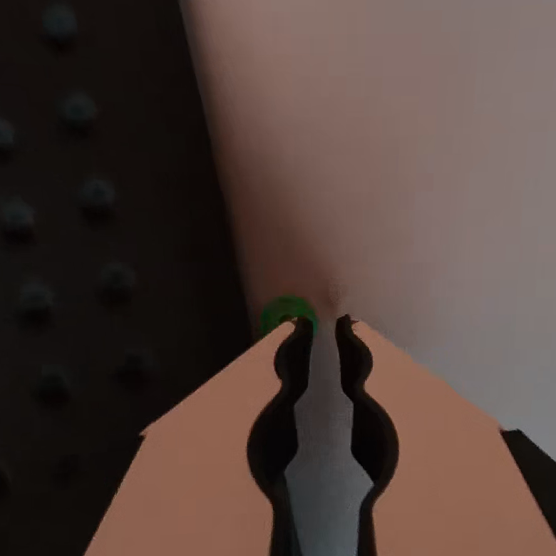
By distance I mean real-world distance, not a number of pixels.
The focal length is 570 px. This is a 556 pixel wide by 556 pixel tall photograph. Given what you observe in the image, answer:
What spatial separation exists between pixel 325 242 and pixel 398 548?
0.341 feet

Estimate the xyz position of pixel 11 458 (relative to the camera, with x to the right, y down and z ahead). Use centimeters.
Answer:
(-7.0, 4.9, 15.4)

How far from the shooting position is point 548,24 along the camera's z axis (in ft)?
0.514

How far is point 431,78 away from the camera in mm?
162

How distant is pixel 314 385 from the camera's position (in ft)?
0.525

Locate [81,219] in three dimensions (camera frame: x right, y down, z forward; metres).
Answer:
(-0.049, -0.013, 0.155)

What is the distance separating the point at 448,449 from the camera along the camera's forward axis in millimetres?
86

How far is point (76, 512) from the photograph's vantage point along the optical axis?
80 millimetres

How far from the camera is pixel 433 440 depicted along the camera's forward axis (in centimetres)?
8.8

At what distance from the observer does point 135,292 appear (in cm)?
15.1

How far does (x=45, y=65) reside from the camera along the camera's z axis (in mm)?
161

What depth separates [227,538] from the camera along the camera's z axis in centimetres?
7.3

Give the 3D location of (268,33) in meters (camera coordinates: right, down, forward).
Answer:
(-0.001, -0.065, 0.173)
